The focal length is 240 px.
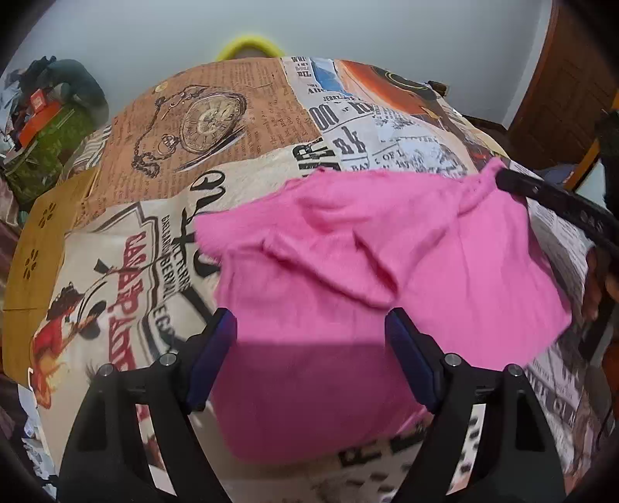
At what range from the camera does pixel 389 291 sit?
0.124 m

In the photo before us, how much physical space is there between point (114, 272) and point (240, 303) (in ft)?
0.685

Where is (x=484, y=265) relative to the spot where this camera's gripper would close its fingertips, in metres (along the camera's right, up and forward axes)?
(0.122, 0.024, 0.004)

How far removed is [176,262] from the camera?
0.661ft

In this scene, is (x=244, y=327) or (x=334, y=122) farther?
(x=334, y=122)

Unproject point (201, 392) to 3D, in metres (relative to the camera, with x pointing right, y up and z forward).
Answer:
(-0.038, -0.050, 0.066)

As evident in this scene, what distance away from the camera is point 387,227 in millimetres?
145

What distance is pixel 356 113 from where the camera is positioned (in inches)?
10.96

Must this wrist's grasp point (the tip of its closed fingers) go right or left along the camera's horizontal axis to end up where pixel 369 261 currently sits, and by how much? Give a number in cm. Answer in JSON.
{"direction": "right", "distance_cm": 3.4}

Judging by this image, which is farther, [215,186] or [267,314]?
[215,186]

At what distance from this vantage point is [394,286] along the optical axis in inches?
4.93

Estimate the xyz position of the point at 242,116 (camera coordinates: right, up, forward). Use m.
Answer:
(-0.106, 0.207, 0.319)

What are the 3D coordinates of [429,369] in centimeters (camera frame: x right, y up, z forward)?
(4.0, -4.1, 6.6)

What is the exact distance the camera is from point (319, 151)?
0.263 meters

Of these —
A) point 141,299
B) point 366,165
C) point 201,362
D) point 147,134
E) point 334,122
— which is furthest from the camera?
point 147,134

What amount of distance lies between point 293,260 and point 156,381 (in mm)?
93

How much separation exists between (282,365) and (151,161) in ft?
1.229

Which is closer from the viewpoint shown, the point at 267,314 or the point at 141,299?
the point at 267,314

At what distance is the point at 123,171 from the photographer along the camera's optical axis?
28.4 cm

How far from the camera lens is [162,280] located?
19.2 cm

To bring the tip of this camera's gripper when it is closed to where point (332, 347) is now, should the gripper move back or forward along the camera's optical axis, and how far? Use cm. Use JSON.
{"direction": "back", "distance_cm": 1.9}

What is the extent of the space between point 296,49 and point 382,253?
129.0cm

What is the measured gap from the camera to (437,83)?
60.5 centimetres

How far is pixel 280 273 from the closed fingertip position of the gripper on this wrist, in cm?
2.7

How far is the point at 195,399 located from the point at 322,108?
35.4cm

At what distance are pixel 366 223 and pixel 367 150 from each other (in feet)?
0.454

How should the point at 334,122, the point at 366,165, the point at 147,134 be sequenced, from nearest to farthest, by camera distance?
the point at 366,165
the point at 334,122
the point at 147,134
